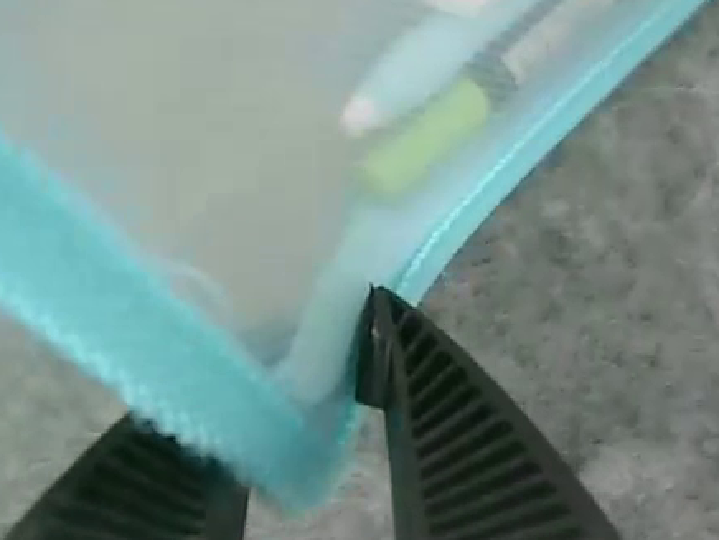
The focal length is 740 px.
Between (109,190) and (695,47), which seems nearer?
(109,190)

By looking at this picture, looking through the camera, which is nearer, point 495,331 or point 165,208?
point 165,208

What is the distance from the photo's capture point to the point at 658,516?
200 mm

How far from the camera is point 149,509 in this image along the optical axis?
0.295 feet

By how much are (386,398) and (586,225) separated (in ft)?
0.29

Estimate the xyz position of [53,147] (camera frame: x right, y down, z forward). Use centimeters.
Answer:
(-5.9, -2.4, 14.6)

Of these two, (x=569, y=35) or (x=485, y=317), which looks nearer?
(x=569, y=35)

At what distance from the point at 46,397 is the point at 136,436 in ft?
0.28

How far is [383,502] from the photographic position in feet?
0.61

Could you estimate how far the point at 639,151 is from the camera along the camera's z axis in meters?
0.18

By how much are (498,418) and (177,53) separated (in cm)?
9.5

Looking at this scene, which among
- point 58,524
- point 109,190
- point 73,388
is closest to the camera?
point 58,524

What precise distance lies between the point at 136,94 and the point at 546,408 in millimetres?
122

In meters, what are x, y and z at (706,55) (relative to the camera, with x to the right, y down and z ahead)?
(0.083, -0.051, 0.173)

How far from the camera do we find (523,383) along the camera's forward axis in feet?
0.61

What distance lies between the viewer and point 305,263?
156mm

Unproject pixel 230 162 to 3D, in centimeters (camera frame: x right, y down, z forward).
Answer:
(-2.6, -2.2, 15.1)

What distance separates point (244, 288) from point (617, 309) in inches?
3.67

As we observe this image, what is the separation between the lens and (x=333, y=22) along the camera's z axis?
0.500ft

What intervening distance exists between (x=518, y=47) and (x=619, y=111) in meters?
0.03

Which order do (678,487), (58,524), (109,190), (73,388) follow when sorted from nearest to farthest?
(58,524) < (109,190) < (73,388) < (678,487)

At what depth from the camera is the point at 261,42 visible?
0.15 metres

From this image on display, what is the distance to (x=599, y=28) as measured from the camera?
0.16 m
